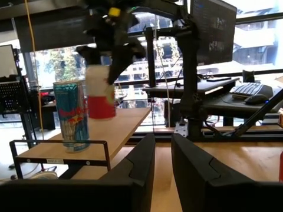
Length of the straight line joining the keyboard at x=251, y=90 and the desk at x=229, y=96?
A: 12 centimeters B: 3 centimeters C: 24 centimeters D: 7 centimeters
A: 12 centimeters
How far does the spot at pixel x=168, y=154 lie from the point of view of this shot?
A: 134 centimeters B: 280 centimeters C: 64 centimeters D: 587 centimeters
C: 64 centimeters
The desk at x=229, y=96 — depth?
A: 111 centimeters B: 28 centimeters C: 56 centimeters D: 14 centimeters
A: 111 centimeters
which one closer to camera, the keyboard at x=251, y=90 or the spot at pixel x=13, y=62?
A: the spot at pixel x=13, y=62 B: the keyboard at x=251, y=90
B: the keyboard at x=251, y=90
Which is closest to the camera between the spot at pixel x=252, y=53 and the spot at pixel x=222, y=93?
A: the spot at pixel x=252, y=53 B: the spot at pixel x=222, y=93
B: the spot at pixel x=222, y=93
How far away from the viewer does the spot at pixel x=226, y=69 sit?
A: 67 centimeters B: 31 centimeters C: 318 centimeters D: 146 centimeters
C: 318 centimeters
closer one? the spot at pixel x=207, y=101 / the spot at pixel x=206, y=133
A: the spot at pixel x=207, y=101 B: the spot at pixel x=206, y=133
B: the spot at pixel x=206, y=133
Find the real distance, not the image one, between the spot at pixel x=206, y=133 and the spot at pixel x=207, y=101.
A: 21 centimeters B: 35 centimeters C: 59 centimeters
B: 35 centimeters
